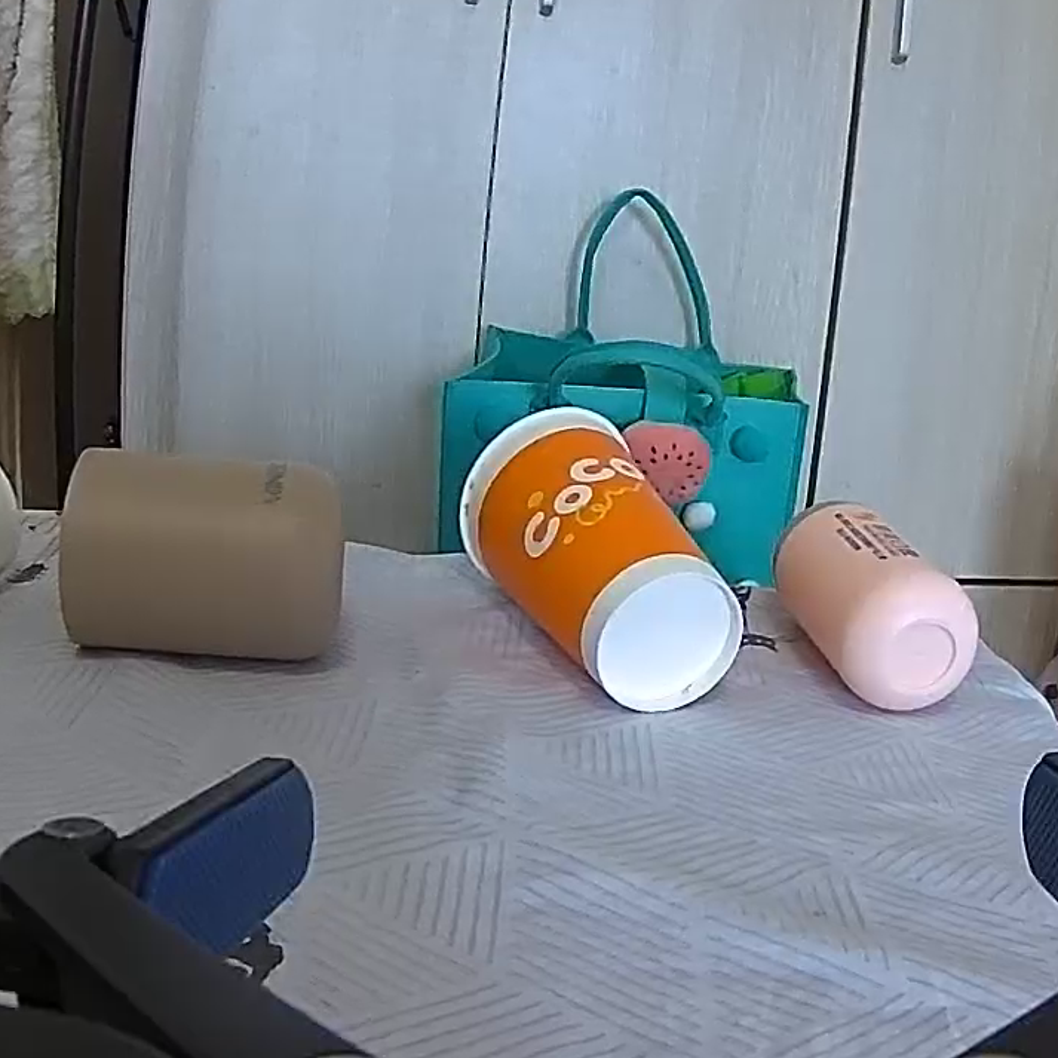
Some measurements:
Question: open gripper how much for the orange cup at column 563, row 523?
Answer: About 7.0 centimeters.

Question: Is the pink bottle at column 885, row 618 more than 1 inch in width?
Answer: Yes.

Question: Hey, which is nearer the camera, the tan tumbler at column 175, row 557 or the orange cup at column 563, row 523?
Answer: The tan tumbler.

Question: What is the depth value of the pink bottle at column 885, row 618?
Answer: About 41.9 centimeters.

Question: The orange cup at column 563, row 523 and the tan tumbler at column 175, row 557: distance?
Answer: About 15.0 centimeters.

